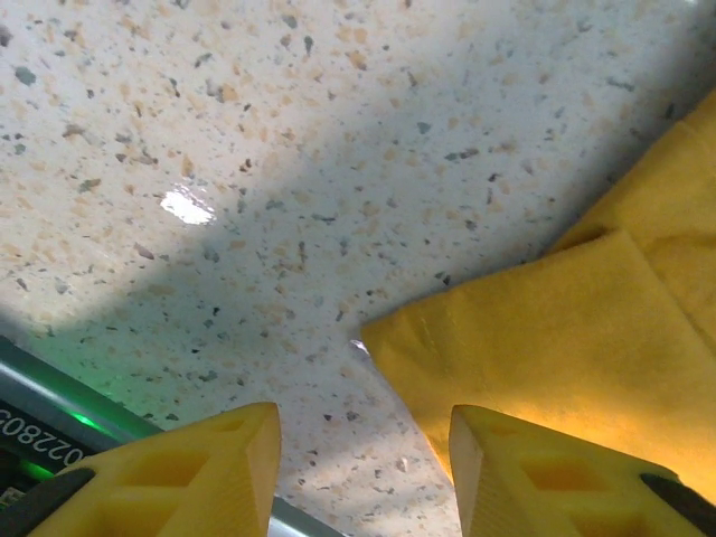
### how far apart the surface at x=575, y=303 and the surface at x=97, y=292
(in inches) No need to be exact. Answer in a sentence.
The vector from the surface at x=575, y=303 to the surface at x=97, y=292 has a length of 4 inches.

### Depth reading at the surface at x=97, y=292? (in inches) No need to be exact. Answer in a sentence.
Looking through the camera, the surface at x=97, y=292 is about 4 inches away.

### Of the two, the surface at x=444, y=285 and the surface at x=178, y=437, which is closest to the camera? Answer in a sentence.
Comparing how far the surface at x=444, y=285 and the surface at x=178, y=437 are from the camera, the nearer is the surface at x=178, y=437.

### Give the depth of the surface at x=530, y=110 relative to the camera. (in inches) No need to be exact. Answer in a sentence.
The estimated depth of the surface at x=530, y=110 from the camera is 4 inches.

